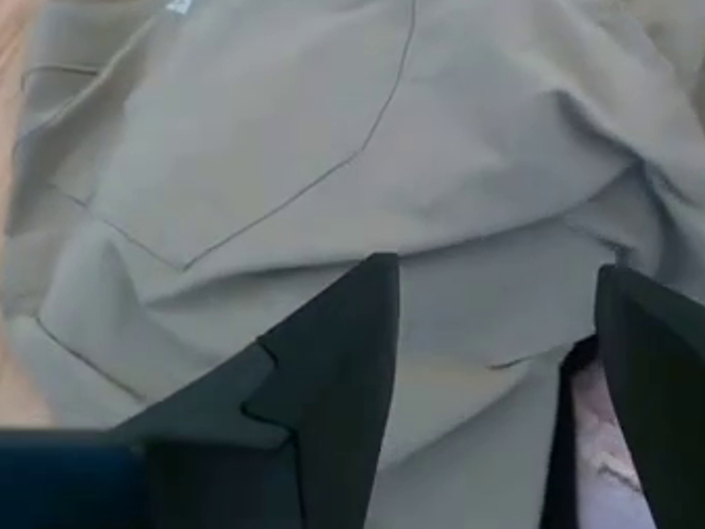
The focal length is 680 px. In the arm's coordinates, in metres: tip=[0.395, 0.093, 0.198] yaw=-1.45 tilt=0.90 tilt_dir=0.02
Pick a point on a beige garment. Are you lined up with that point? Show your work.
Beige garment: pixel (321, 107)
Spot straight below the gripper: (422, 442)
Error right in the picture ≈ -0.038 m
Error up in the picture ≈ 0.107 m
Picture right, in the arm's axes = (cos(yaw), sin(yaw)) = (cos(-1.45), sin(-1.45)) = (0.121, -0.993)
Picture up, in the arm's axes = (-sin(yaw), cos(yaw)) = (0.993, 0.121)
Move = error right * picture right + error up * picture up = -0.038 * (0.121, -0.993) + 0.107 * (0.993, 0.121) = (0.102, 0.051) m
Target = tip + move = (0.395, 0.093) + (0.102, 0.051) = (0.497, 0.144) m
Length of the move = sqrt(0.102^2 + 0.051^2) = 0.114 m
Lined up (within 0.02 m)? 0.114 >= 0.02, so no
